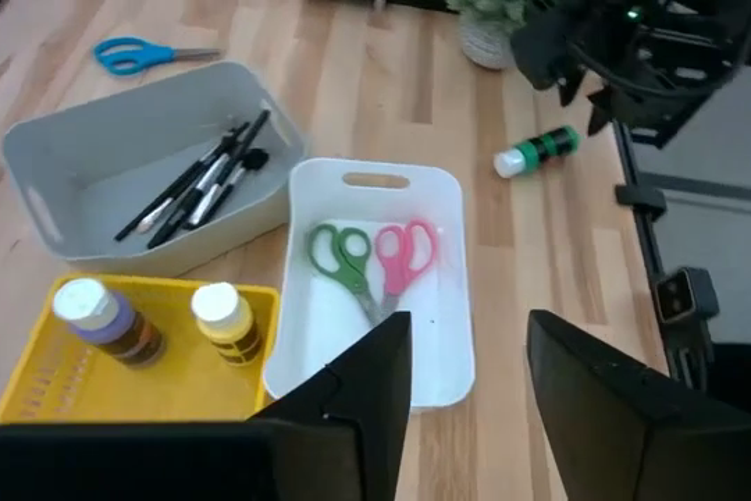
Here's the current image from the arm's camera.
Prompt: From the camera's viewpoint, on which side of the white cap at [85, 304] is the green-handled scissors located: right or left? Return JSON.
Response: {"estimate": "right"}

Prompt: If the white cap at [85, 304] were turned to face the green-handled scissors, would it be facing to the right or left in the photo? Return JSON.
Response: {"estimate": "right"}

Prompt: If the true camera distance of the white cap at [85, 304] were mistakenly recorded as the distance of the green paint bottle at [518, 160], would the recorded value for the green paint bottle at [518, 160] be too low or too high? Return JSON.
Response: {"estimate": "too low"}

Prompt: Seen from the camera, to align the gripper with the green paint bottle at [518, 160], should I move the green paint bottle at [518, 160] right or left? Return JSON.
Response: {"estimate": "left"}

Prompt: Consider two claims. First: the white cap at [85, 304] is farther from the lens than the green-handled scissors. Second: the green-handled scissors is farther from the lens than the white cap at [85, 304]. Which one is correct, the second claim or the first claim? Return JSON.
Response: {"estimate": "the second claim"}

